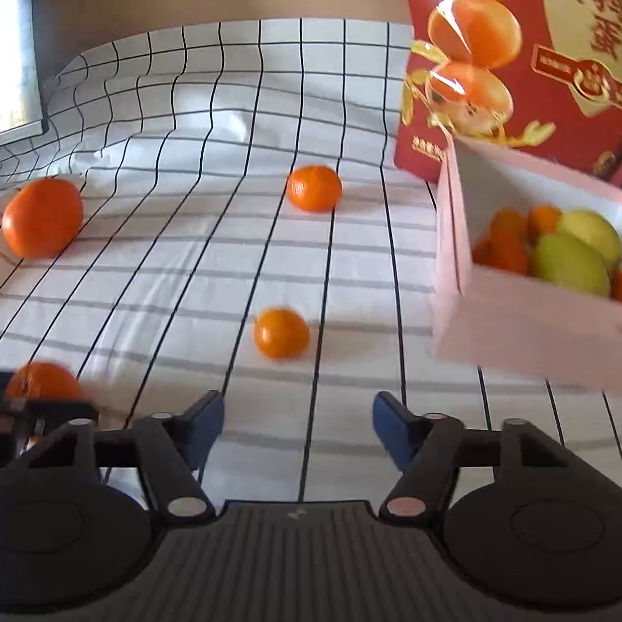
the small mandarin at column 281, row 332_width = 1.2 inches
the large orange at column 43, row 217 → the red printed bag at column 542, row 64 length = 17.5 inches
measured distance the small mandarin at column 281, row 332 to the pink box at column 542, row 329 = 5.5 inches
